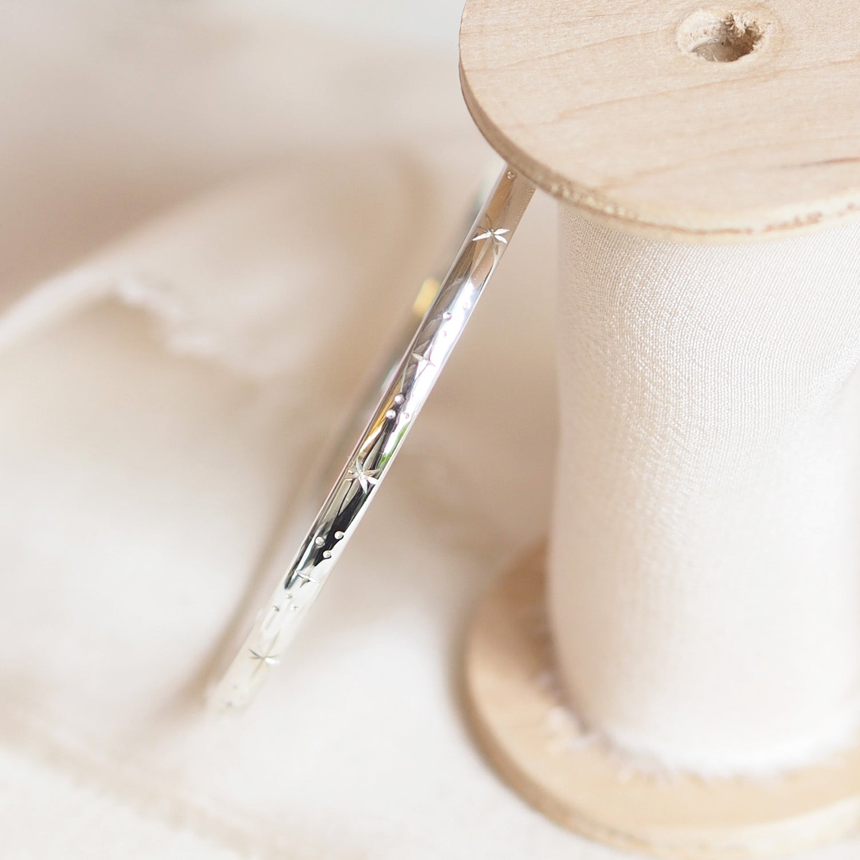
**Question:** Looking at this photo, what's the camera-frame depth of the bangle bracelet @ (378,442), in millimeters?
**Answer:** It's 156 millimeters away.

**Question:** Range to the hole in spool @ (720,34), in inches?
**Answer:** About 5.9 inches.

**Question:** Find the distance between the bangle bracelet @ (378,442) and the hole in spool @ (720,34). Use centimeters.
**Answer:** They're about 5.0 centimeters apart.

